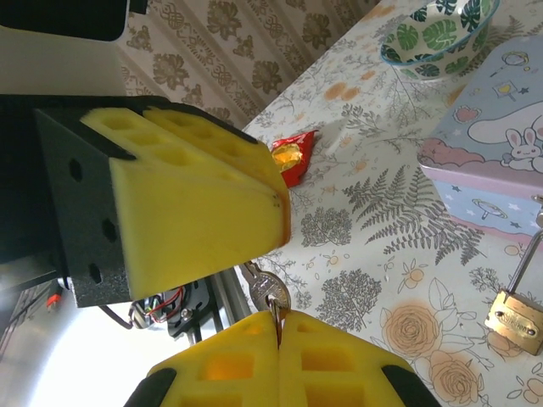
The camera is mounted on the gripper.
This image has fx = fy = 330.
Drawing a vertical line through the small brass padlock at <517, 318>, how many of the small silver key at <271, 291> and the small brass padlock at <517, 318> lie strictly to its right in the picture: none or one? none
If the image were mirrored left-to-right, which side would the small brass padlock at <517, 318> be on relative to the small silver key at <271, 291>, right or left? left
